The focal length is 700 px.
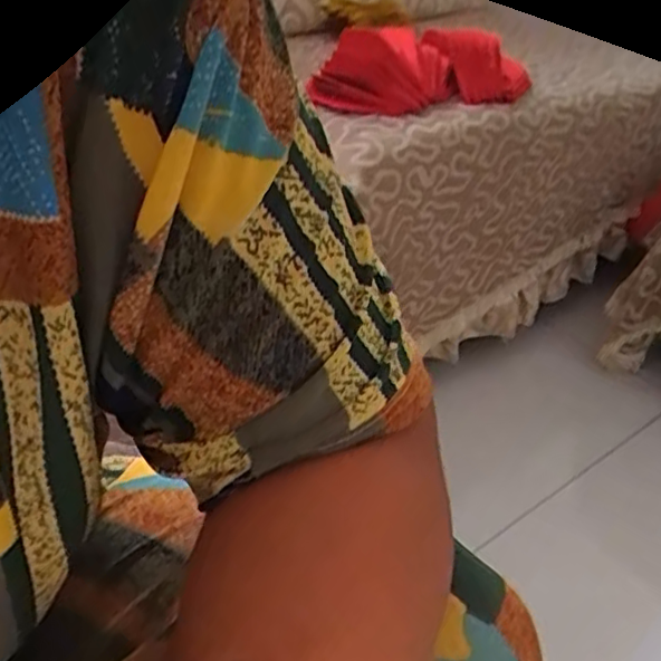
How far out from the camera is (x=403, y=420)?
27.1 cm

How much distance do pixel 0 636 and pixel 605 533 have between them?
1.376m

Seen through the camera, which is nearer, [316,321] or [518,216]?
[316,321]

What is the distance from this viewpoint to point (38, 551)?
0.248 metres

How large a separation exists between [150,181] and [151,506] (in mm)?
200

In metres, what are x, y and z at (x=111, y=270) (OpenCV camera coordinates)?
(-0.064, -0.017, 0.203)

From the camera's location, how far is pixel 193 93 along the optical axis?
0.190 metres

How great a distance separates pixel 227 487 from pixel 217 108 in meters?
0.135

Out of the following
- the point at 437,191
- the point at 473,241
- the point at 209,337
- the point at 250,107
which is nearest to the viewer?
the point at 250,107

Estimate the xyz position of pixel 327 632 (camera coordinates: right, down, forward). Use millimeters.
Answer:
(-1, 89, 206)

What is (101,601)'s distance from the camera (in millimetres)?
314

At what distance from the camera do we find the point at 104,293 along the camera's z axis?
207 millimetres

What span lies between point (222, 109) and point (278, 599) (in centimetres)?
14.6

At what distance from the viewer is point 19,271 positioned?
7.76 inches

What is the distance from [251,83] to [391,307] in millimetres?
105

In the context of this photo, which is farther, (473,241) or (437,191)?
(473,241)

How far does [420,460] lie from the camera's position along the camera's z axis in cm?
27.5

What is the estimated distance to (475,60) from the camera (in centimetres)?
99.5

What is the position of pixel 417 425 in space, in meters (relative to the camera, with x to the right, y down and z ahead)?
(0.034, 0.038, 0.276)

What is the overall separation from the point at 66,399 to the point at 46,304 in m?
0.036

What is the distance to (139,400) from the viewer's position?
0.807 ft

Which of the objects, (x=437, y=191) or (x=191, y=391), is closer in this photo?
(x=191, y=391)

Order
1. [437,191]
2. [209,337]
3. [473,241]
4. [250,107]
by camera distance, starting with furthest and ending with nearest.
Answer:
1. [473,241]
2. [437,191]
3. [209,337]
4. [250,107]
